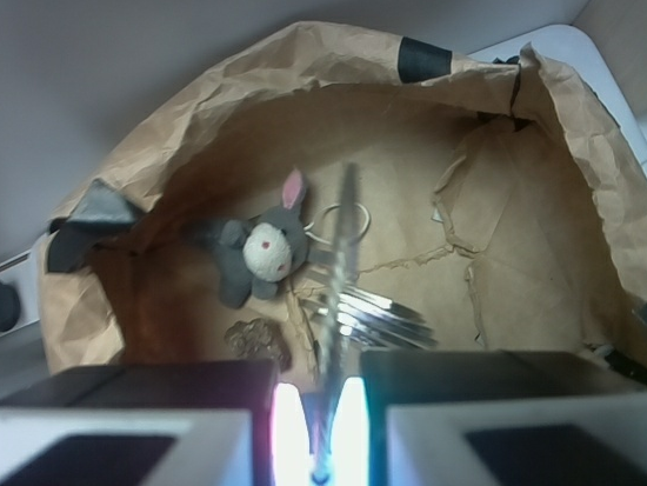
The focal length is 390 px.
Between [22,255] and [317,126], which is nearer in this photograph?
[317,126]

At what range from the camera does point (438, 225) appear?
244 mm

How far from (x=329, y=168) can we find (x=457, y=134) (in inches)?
3.22

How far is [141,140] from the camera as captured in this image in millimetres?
157

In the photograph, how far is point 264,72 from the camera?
173 mm

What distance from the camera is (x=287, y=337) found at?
239 mm

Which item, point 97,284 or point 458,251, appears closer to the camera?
point 97,284

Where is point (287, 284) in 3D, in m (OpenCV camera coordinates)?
(-0.022, 0.026, 0.243)

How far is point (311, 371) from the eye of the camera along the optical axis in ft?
0.769

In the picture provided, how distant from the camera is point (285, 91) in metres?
0.176

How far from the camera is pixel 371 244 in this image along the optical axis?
0.247 meters

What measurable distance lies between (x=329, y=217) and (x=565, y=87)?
0.150 m

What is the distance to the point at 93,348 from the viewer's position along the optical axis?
0.448 ft

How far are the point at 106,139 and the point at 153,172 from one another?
86 millimetres

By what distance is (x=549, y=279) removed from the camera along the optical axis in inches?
9.15

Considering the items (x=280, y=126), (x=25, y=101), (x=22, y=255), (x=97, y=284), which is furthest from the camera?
(x=22, y=255)

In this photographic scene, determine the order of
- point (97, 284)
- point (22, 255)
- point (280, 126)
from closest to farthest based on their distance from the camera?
1. point (97, 284)
2. point (280, 126)
3. point (22, 255)

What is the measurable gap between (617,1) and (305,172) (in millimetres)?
206

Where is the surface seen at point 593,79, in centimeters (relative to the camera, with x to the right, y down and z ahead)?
(17.1, -10.3, 23.9)

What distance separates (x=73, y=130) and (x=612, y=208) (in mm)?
245

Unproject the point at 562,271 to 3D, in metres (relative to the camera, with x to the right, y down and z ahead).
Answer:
(0.143, 0.017, 0.231)

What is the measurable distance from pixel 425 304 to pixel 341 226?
0.070m

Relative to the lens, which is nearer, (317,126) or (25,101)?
(25,101)
